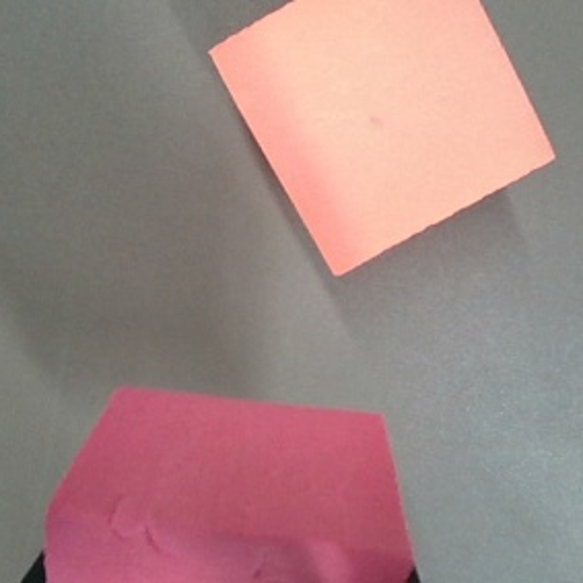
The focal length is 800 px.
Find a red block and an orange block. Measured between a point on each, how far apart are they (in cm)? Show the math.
Red block: pixel (227, 493), depth ≈ 13.8 cm
Orange block: pixel (382, 95), depth ≈ 18.4 cm
Difference in the image plane ≈ 8.7 cm
Depth difference = 18.4 - 13.8 = 4.6 cm
Distance = sqrt(difference in the image plane^2 + depth difference^2) = sqrt(8.7^2 + 4.6^2) = 9.8 cm
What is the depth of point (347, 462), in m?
0.152
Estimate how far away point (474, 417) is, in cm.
26.6
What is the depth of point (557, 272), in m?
0.254
